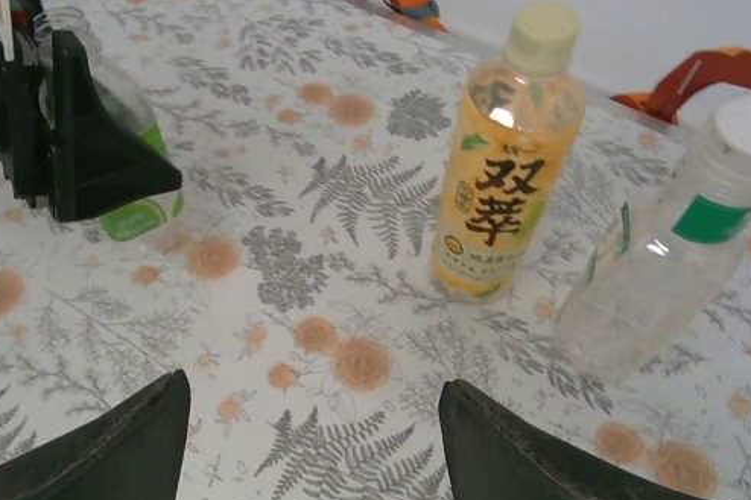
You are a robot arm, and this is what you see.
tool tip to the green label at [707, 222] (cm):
22.7
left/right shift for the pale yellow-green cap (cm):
10.2 to the right
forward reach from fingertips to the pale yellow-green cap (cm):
18.7
